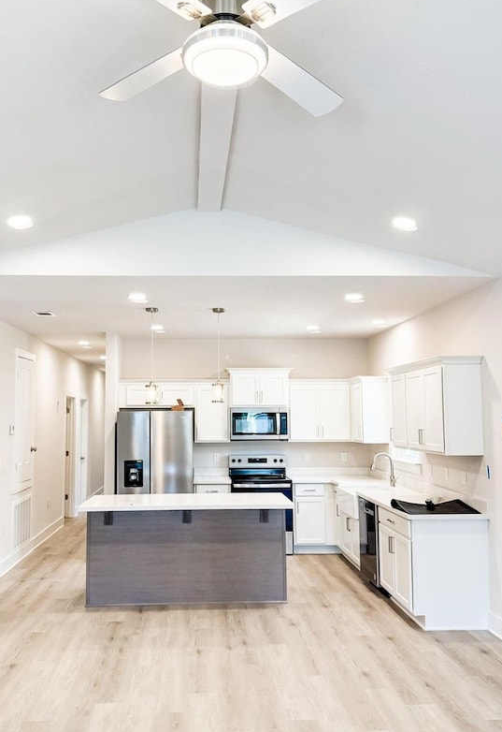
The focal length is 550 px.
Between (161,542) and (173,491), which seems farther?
(173,491)

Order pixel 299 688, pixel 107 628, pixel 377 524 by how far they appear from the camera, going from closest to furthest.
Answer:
1. pixel 299 688
2. pixel 107 628
3. pixel 377 524

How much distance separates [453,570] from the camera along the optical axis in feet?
13.6

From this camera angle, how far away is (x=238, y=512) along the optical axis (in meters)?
4.74

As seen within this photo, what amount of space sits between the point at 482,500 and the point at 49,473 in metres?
5.57

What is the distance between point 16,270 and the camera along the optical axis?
155 inches

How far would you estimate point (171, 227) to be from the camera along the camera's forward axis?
4.08 meters

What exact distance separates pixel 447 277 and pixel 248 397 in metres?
3.17

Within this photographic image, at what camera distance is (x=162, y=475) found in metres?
6.20

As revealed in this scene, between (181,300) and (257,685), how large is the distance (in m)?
3.04

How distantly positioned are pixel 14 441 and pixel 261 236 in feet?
12.4

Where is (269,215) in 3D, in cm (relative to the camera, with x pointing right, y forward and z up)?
(14, 402, 109)

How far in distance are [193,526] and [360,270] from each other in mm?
2545

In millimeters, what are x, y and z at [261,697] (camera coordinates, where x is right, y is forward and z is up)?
(58, 3083, -1883)

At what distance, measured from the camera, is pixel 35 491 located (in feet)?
22.5

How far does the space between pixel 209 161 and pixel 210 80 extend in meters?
1.64

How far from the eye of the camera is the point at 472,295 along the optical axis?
454 cm

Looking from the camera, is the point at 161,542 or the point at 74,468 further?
the point at 74,468

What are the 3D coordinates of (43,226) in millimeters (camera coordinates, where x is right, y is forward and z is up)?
(-1398, 3706, 933)

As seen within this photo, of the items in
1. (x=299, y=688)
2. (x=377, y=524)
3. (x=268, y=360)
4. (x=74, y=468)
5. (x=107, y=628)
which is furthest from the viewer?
(x=74, y=468)

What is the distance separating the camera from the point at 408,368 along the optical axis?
514 cm

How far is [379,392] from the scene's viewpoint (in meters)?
6.42
